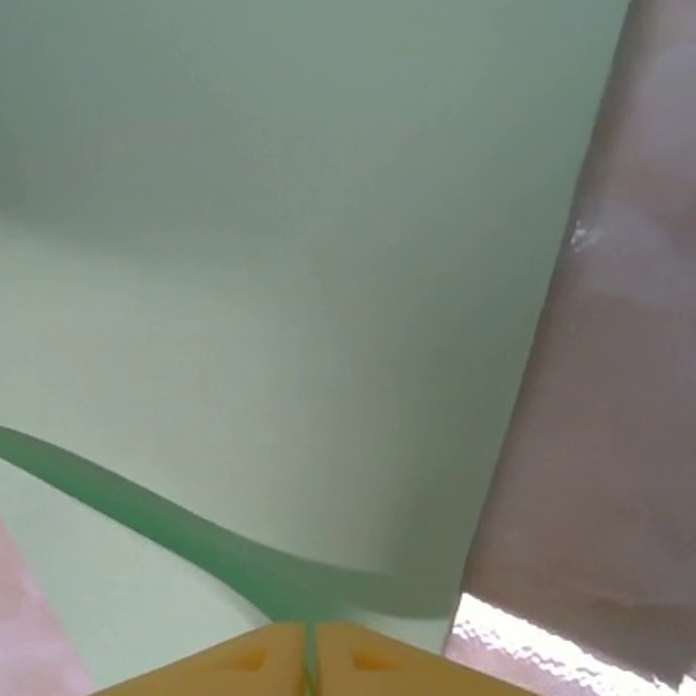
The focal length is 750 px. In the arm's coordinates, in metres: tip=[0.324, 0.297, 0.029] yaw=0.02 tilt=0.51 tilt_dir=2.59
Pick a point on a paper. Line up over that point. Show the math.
Paper: at (276, 147)
Where the gripper would land: (371, 589)
Error right in the picture ≈ -0.014 m
Error up in the picture ≈ 0.064 m
Picture right, in the arm's axes = (cos(yaw), sin(yaw)) = (cos(0.02), sin(0.02)) = (1.000, 0.020)
Picture up, in the arm's axes = (-sin(yaw), cos(yaw)) = (-0.020, 1.000)
Move = error right × picture right + error up × picture up = -0.014 × (1.000, 0.020) + 0.064 × (-0.020, 1.000) = (-0.015, 0.064) m
New position = tip + move = (0.324, 0.297) + (-0.015, 0.064) = (0.309, 0.361) m
Length of the move = √((-0.015)² + 0.064²) = 0.066 m
Already lined up (within 0.02 m)? 0.066 ≥ 0.02, so no
